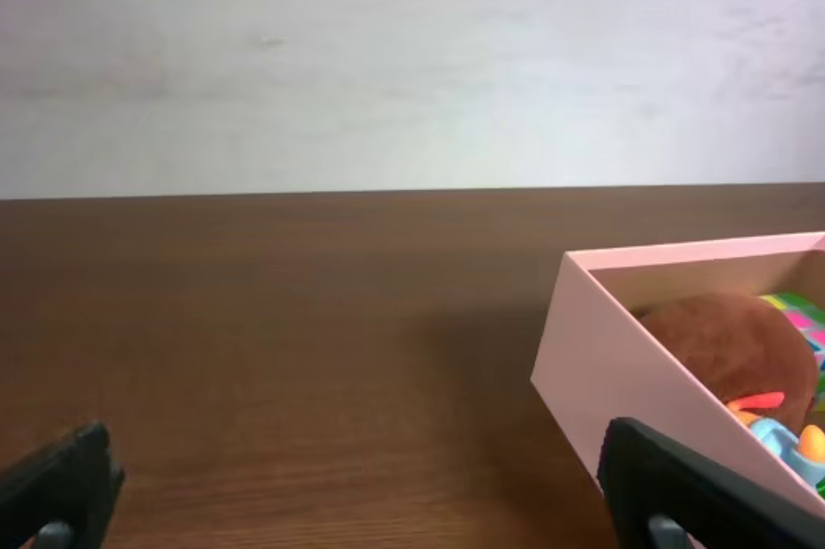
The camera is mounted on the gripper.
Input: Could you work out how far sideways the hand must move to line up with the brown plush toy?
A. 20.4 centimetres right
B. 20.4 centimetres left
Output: A. 20.4 centimetres right
